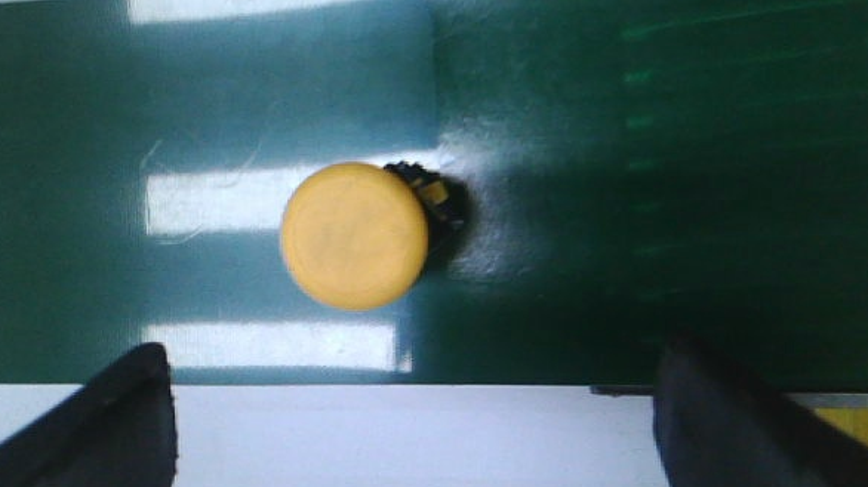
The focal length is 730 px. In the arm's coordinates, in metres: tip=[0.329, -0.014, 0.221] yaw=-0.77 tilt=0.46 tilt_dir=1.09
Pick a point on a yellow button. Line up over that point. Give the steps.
Yellow button: pixel (354, 233)
Where the gripper would land: (482, 317)
Gap right in the picture ≈ -0.026 m
Gap up in the picture ≈ 0.029 m
Picture right, in the arm's axes = (cos(yaw), sin(yaw)) = (cos(-0.77), sin(-0.77)) = (0.718, -0.696)
Picture up, in the arm's axes = (-sin(yaw), cos(yaw)) = (0.696, 0.718)
Move = gap right × picture right + gap up × picture up = -0.026 × (0.718, -0.696) + 0.029 × (0.696, 0.718) = (0.002, 0.039) m
New position = tip + move = (0.329, -0.014) + (0.002, 0.039) = (0.331, 0.025) m
Length of the move = √(0.002² + 0.039²) = 0.039 m
Lined up to begin with (within 0.02 m)? 0.039 ≥ 0.02, so no
